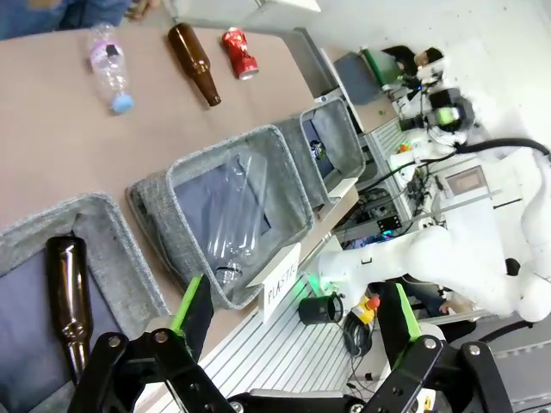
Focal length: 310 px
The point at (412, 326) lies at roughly 104 millimetres from the camera.
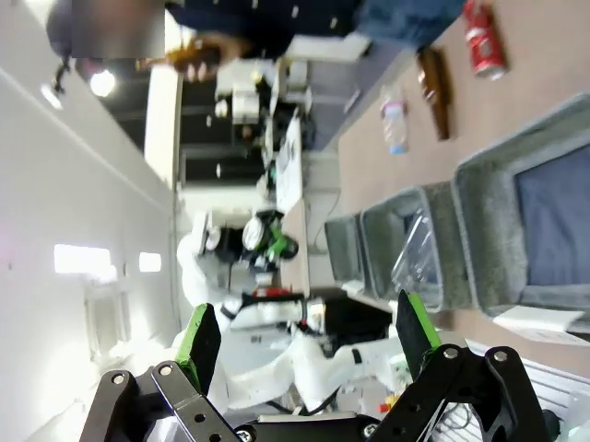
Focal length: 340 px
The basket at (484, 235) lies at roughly 421 millimetres from the camera.
